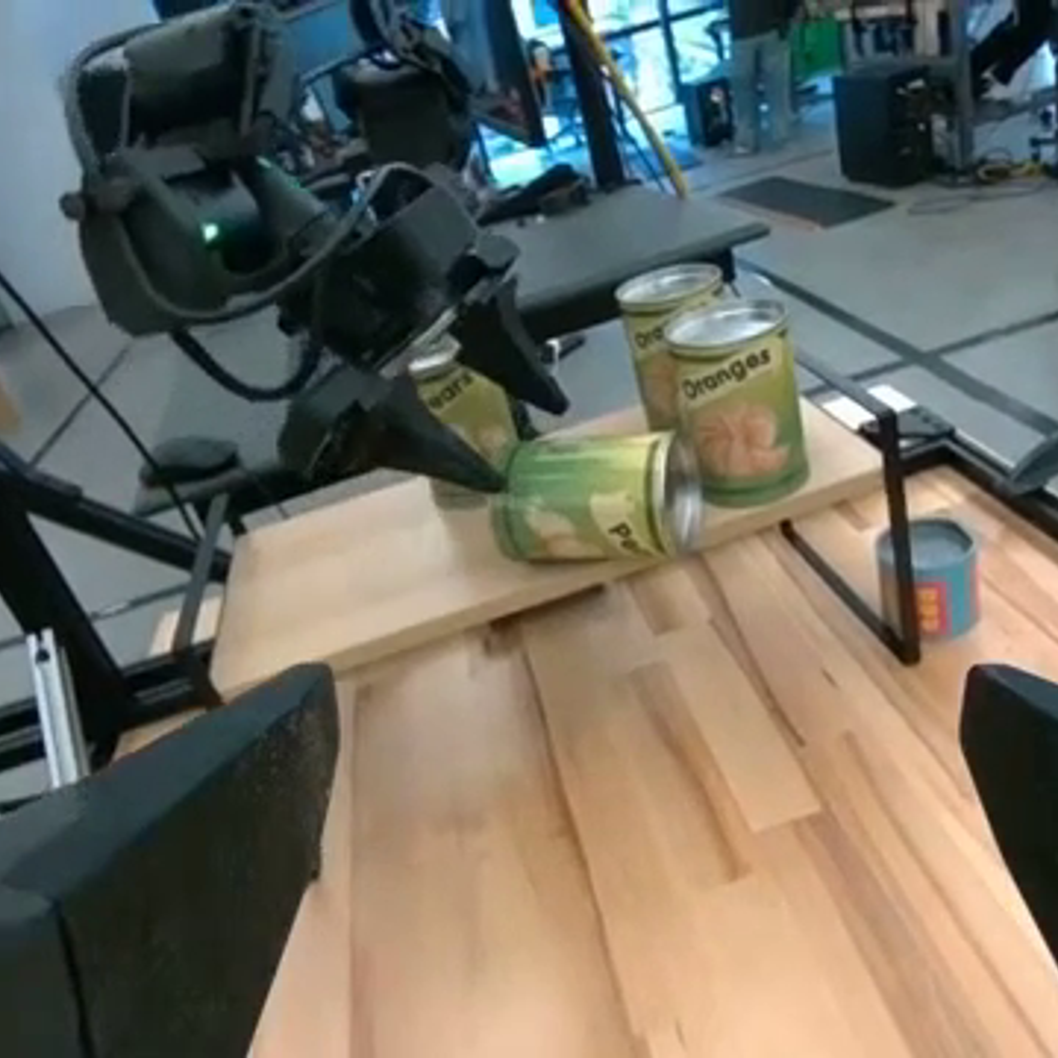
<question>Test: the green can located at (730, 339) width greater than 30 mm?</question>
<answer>Yep</answer>
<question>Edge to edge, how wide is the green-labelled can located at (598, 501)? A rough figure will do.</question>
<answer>62 mm</answer>
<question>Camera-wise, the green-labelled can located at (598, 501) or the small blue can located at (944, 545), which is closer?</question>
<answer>The green-labelled can</answer>
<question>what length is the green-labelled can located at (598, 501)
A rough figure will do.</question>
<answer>110 mm</answer>
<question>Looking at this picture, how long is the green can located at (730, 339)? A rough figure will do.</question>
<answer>113 mm</answer>
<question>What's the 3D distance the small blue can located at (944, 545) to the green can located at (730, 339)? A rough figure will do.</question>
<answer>224 mm</answer>
